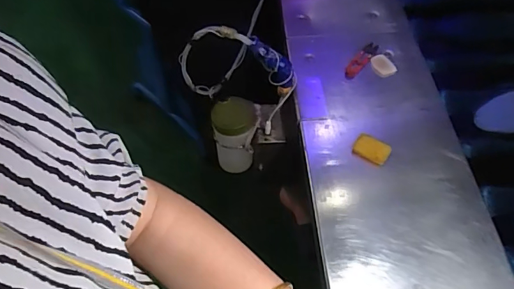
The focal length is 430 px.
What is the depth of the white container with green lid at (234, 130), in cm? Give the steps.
Edges: (233, 97), (238, 173)
True size ≈ 14.3 cm
Apparent size = √((238 − 233)² + (173 − 97)²) = 76 px
Distance = focal length × true size / apparent size = 430 × 14.3 / 76 = 80.9 cm
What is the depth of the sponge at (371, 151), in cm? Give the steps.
Edges: (354, 141), (388, 158)
True size ≈ 5.7 cm
Apparent size = √((388 − 354)² + (158 − 141)²) = 38 px
Distance = focal length × true size / apparent size = 430 × 5.7 / 38 = 64.5 cm
